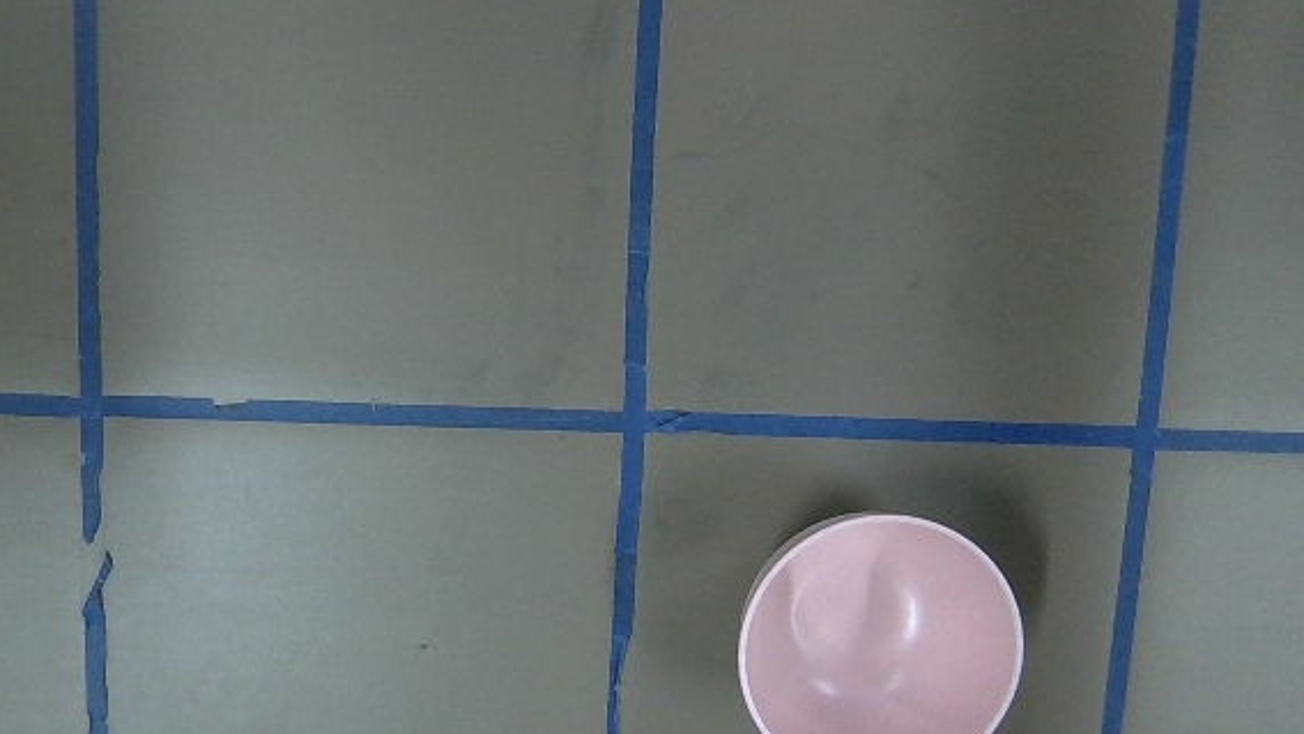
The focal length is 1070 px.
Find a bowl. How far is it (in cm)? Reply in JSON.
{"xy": [881, 627], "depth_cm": 49.4}
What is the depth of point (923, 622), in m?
0.487
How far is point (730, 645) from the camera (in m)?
0.498
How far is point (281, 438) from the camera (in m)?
0.478
